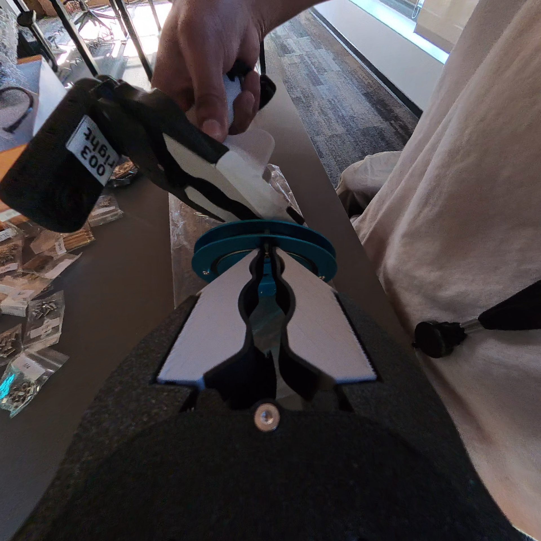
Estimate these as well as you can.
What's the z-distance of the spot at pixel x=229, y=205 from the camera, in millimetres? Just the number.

171

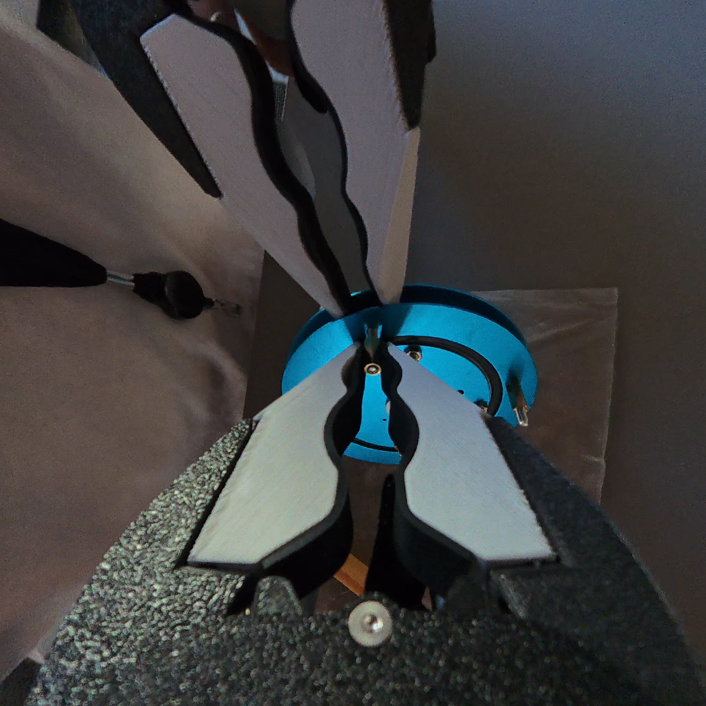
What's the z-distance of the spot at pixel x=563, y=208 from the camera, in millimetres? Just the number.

222

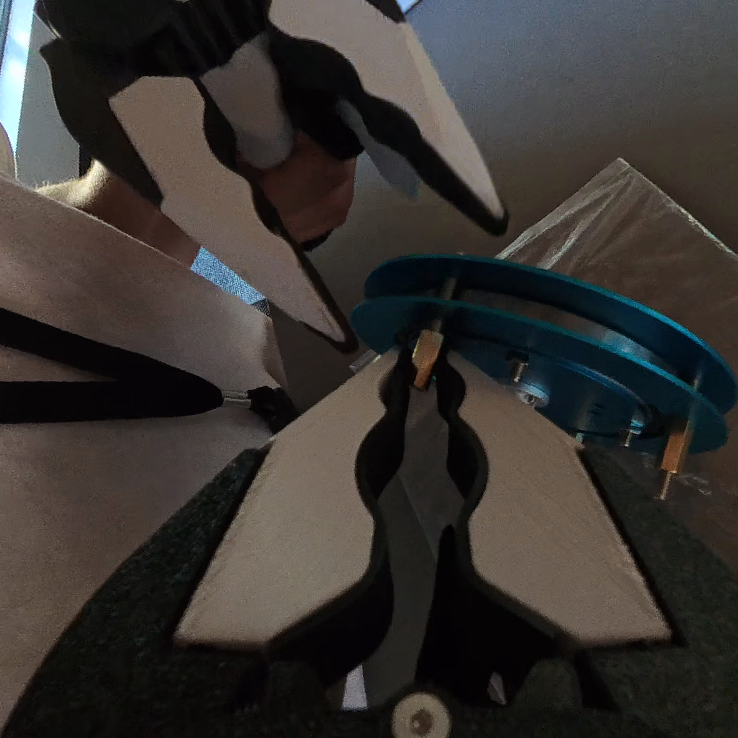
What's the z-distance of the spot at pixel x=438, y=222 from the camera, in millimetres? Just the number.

295

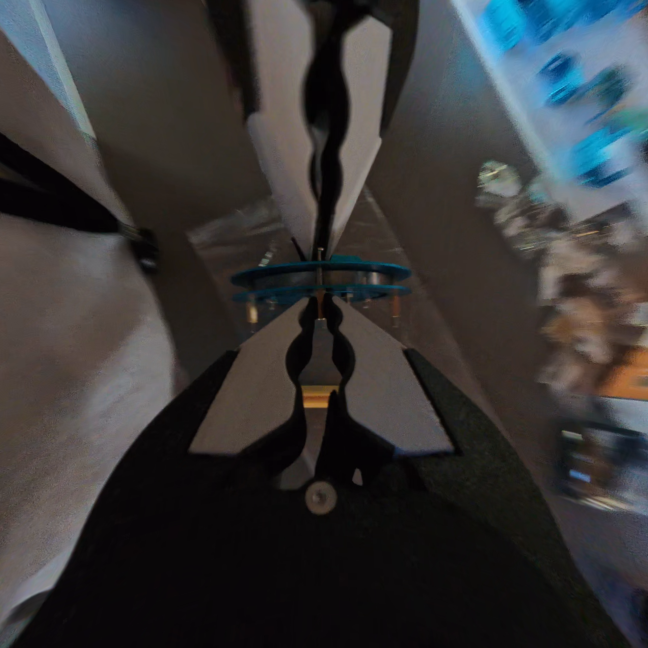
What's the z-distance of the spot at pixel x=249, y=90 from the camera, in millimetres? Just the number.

101

